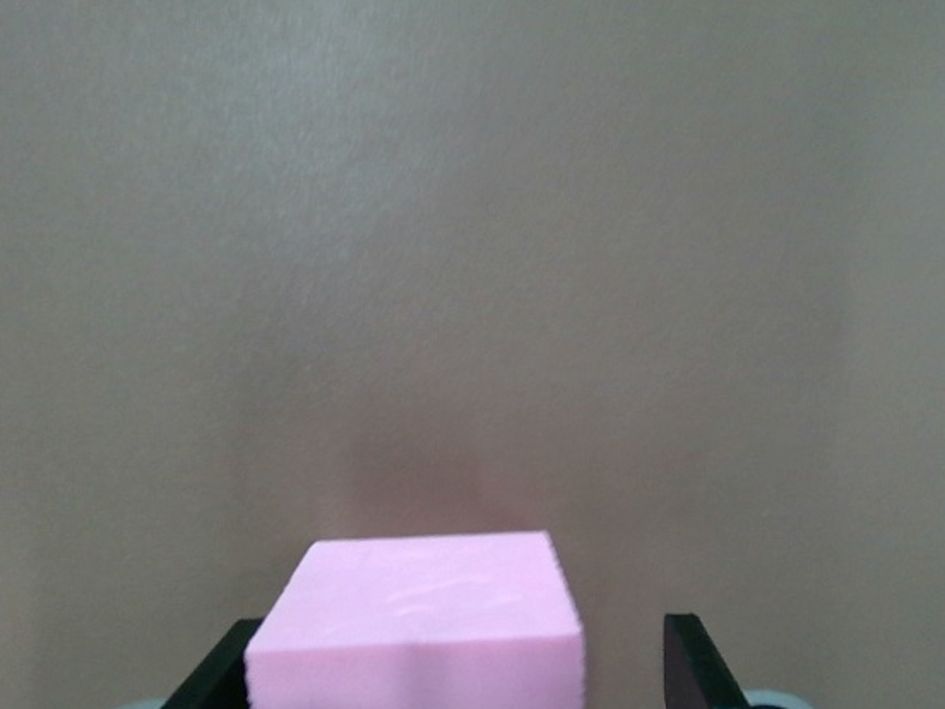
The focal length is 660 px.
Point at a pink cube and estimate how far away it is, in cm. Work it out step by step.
Pixel: (415, 665)
Edge pixels: (247, 663), (582, 663)
Size in pixels = 582 − 247 = 335 px
Physical size ≈ 5.9 cm
Distance = focal length × physical size ÷ size in pixels = 660 × 5.9 ÷ 335 = 11.6 cm
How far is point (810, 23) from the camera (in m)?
0.170
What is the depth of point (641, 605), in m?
0.184
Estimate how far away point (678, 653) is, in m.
0.134
